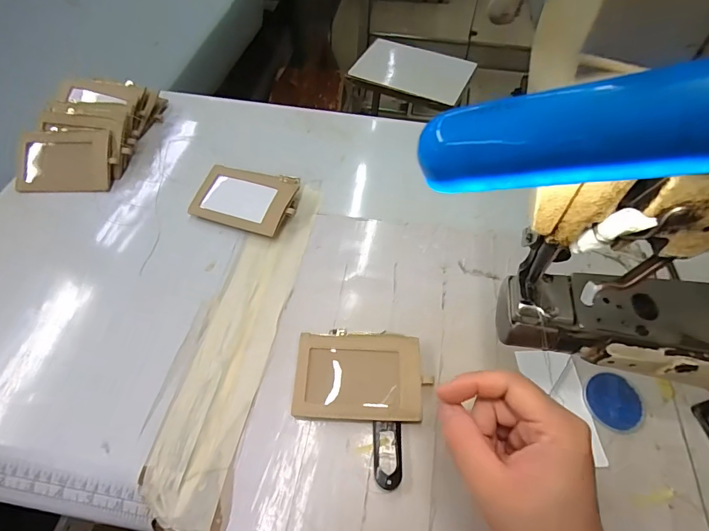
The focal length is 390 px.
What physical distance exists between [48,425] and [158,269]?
262 mm

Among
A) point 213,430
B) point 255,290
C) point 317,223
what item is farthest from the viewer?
point 317,223

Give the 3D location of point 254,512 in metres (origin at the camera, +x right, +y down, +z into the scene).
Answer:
(-0.077, 0.191, 0.304)

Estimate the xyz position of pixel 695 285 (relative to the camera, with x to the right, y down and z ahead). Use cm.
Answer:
(20.8, 1.2, 24.0)

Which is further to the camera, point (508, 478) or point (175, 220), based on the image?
point (175, 220)

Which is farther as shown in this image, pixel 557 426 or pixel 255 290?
pixel 255 290

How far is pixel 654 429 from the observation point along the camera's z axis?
0.336 meters

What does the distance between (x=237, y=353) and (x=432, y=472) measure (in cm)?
19.9

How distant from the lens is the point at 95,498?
0.312m

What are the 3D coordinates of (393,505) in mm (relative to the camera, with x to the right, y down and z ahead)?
(30, 189, 309)

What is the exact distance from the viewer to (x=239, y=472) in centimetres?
31.6

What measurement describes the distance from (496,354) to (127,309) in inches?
22.37

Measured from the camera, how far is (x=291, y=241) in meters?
0.442

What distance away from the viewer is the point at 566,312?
233 mm

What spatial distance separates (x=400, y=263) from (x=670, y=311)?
9.30 inches

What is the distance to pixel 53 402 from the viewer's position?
0.549 m

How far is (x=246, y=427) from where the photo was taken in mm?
334

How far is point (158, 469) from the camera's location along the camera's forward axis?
1.029 ft

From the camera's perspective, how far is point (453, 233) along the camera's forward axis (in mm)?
442

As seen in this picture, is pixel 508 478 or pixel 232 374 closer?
pixel 508 478

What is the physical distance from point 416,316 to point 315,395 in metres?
0.123

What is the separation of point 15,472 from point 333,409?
0.263 meters

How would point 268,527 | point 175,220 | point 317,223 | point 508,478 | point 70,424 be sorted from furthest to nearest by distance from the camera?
point 175,220
point 70,424
point 317,223
point 268,527
point 508,478
